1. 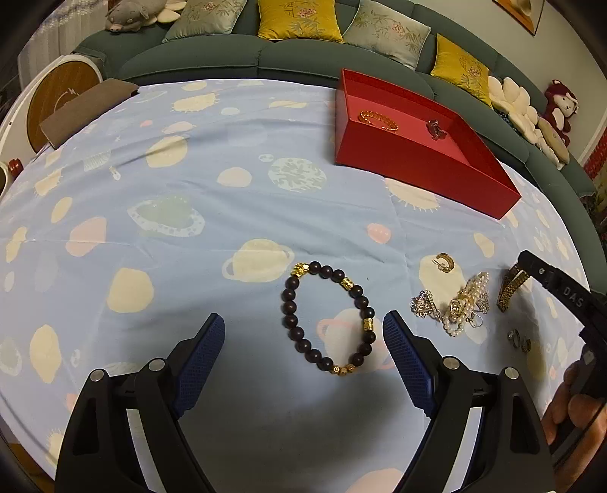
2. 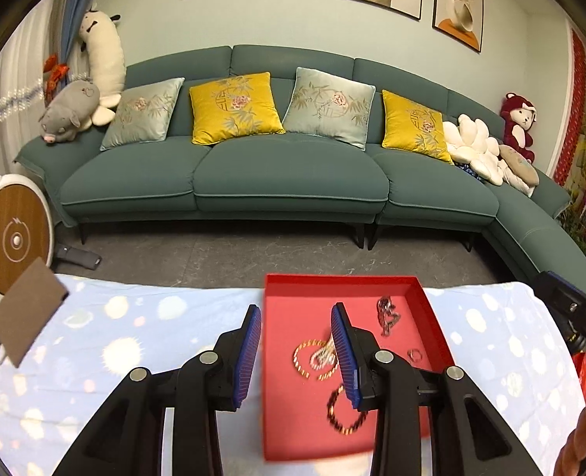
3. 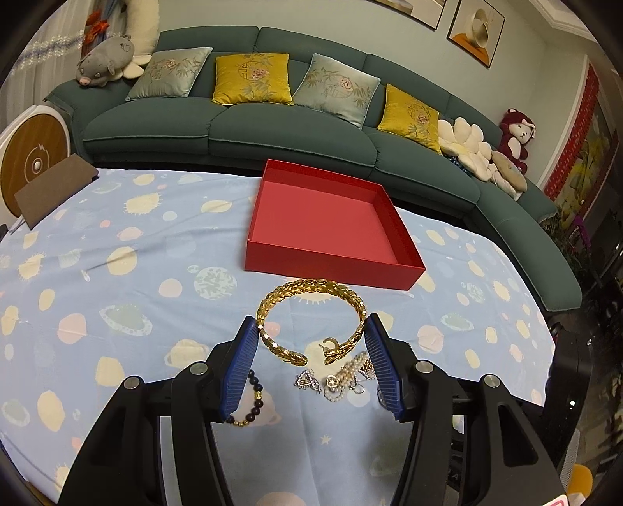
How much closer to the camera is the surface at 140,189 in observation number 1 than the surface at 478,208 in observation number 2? 712 mm
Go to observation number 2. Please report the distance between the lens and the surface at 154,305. Approx. 315 mm
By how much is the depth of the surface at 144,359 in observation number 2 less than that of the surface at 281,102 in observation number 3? 797 mm
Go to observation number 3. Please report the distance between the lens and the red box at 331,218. Approx. 422 mm
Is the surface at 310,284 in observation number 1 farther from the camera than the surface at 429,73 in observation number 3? Nope
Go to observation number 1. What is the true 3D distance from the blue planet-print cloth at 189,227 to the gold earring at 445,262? Approx. 205 mm
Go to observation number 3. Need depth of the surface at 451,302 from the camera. Approx. 352 mm
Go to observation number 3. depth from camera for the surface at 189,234 Approx. 307 mm
